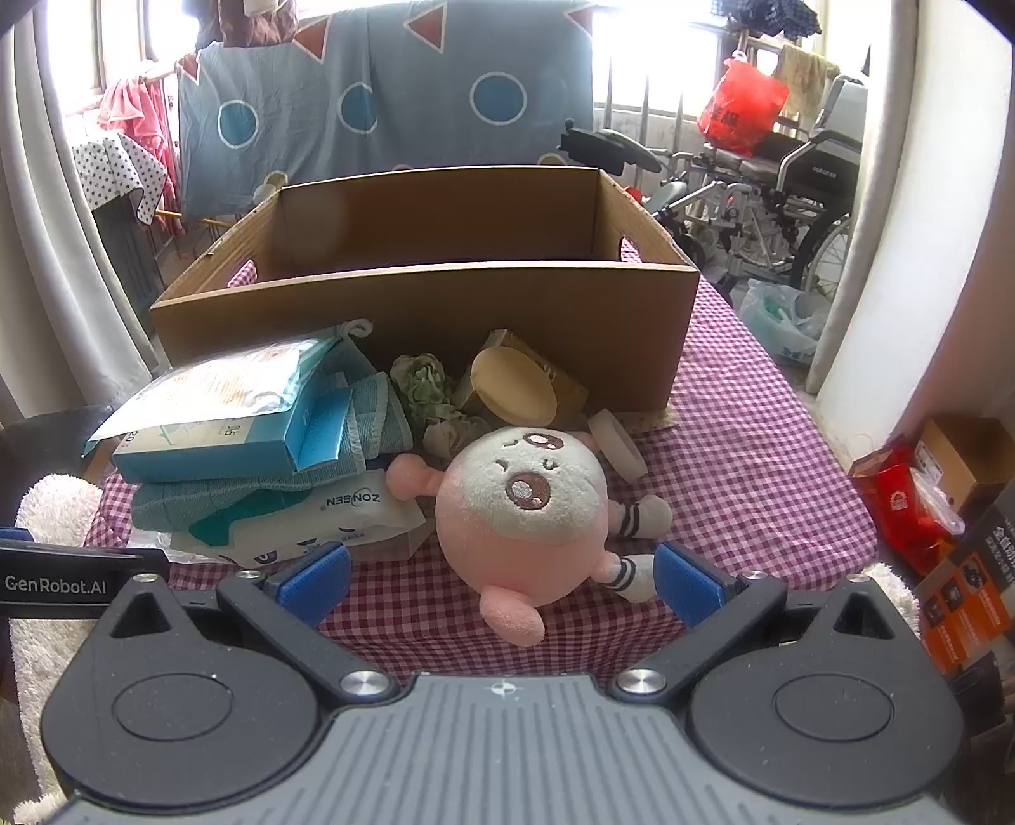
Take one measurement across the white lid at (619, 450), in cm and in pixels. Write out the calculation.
Physical span ≈ 4.7 cm
Edges: (594, 414), (639, 478)
Apparent span = √((639 - 594)² + (478 - 414)²) = 78 px
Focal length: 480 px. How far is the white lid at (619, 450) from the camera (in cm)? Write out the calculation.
Depth = focal length × physical span / apparent span = 480 × 4.7 / 78 = 28.9 cm
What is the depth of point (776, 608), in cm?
7.3
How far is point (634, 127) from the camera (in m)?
1.521
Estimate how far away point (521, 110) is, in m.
1.444
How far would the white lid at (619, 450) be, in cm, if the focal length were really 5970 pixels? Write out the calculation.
Depth = focal length × physical span / apparent span = 5970 × 4.7 / 78 = 359.7 cm
